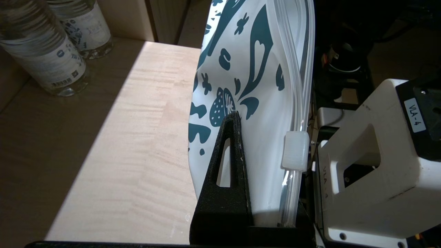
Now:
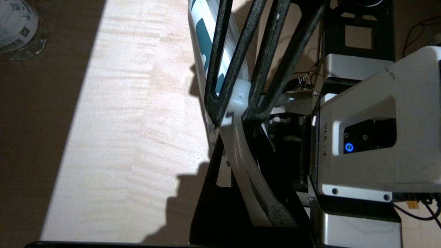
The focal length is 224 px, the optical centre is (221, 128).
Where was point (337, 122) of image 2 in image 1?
[334, 162]
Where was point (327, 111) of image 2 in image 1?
[324, 155]
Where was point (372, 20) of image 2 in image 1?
[355, 82]
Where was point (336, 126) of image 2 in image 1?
[334, 166]
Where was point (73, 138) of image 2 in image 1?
[92, 155]
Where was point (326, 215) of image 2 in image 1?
out of view
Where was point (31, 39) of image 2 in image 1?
[78, 79]
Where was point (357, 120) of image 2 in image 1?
[351, 158]
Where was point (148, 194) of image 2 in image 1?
[150, 207]
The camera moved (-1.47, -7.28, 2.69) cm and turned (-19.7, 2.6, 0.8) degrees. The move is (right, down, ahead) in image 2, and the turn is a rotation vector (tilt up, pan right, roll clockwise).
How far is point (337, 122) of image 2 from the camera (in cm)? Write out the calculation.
Match in image 1: (334, 162)
Lens distortion: small
Corrected for the turn = (334, 162) rotated by (19.7, -2.6, -0.8) degrees = (322, 83)
Shift in y = 83 - 122 = -39 px
Pixels from centre = 83 - 128 = -45 px
Depth = (focal length * move down - pixels from centre * move ahead) / shift = (224 * (-7.28) - (-45) * 2.69) / (-39) = (-1630.72 - (-121.05)) / (-39) = -1509.67 / (-39) = 38.7 cm
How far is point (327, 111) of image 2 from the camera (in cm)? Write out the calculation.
Match in image 1: (324, 155)
Lens distortion: small
Corrected for the turn = (324, 155) rotated by (19.7, -2.6, -0.8) degrees = (314, 76)
Shift in y = 76 - 111 = -35 px
Pixels from centre = 76 - 128 = -52 px
Depth = (focal length * move down - pixels from centre * move ahead) / shift = (224 * (-7.28) - (-52) * 2.69) / (-35) = (-1630.72 - (-139.88)) / (-35) = -1490.84 / (-35) = 42.6 cm
